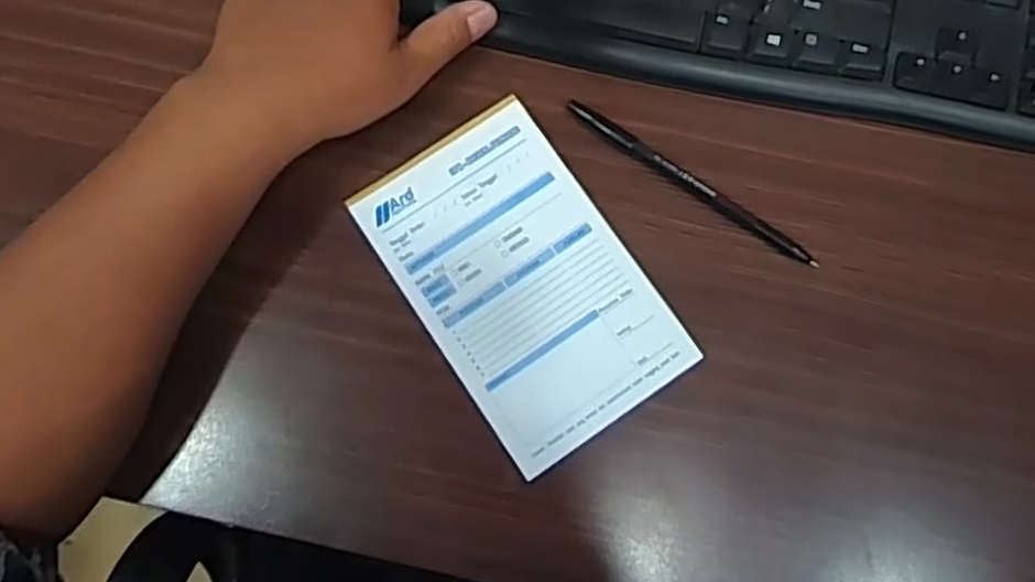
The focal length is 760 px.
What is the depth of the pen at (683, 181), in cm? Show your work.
Edge pixels: (567, 101), (819, 267)
Actual span across the view: about 15.6 cm
Apparent span = sqrt((819 - 567)^2 + (267 - 101)^2) = 302 px
Depth = focal length * actual span / apparent span = 760 * 15.6 / 302 = 39.3 cm
